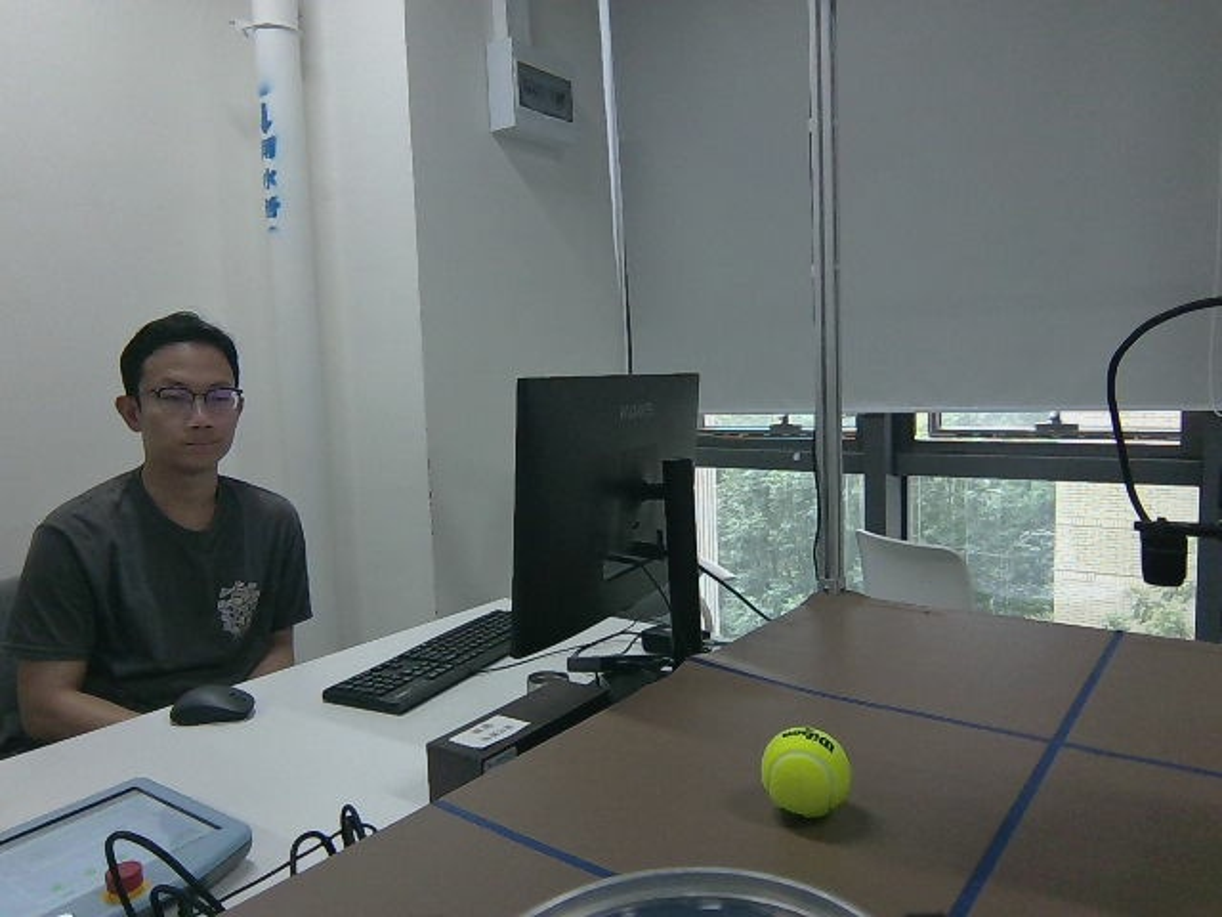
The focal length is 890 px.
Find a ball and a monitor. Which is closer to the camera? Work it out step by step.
Ball: at (804, 765), depth ≈ 67.1 cm
Monitor: at (604, 472), depth ≈ 112.3 cm
Depths: 67.1 < 112.3
Answer: ball
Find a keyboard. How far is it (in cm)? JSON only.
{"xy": [413, 677], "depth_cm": 126.2}
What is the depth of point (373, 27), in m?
2.16
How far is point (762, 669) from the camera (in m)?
1.02
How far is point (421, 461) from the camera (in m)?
2.24
